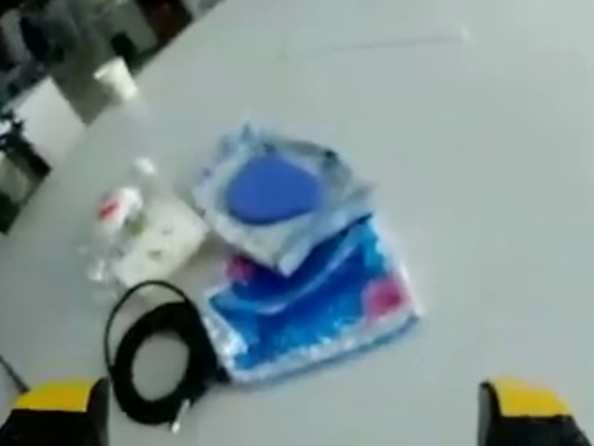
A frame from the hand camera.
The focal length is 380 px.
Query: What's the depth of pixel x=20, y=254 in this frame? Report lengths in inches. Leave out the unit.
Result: 19
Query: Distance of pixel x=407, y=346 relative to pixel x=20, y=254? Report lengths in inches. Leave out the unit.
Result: 23
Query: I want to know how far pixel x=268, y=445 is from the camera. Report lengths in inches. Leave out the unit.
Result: 8
